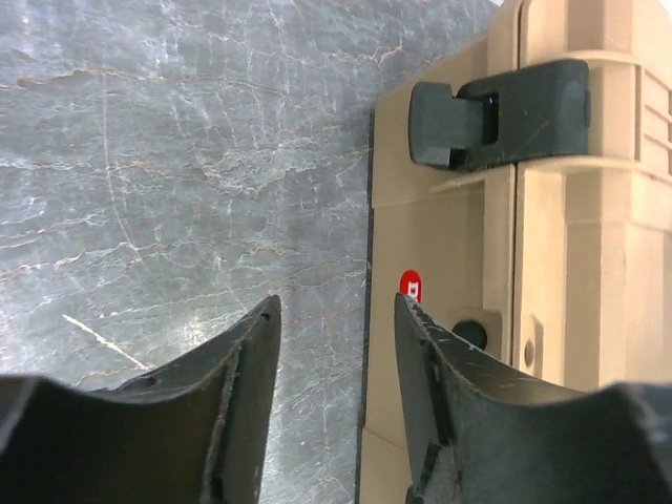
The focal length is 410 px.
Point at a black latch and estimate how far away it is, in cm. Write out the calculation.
Location: (526, 114)
Edge pixels: (409, 131), (589, 105)
Apparent size = √((589 − 409)² + (131 − 105)²) = 182 px
Physical size ≈ 9.4 cm
Distance from the camera = focal length × physical size / apparent size = 410 × 9.4 / 182 = 21.2 cm
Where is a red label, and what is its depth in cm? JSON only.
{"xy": [412, 282], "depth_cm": 32.3}
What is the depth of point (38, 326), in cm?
24.5
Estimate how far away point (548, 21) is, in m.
0.224
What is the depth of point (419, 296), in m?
0.312
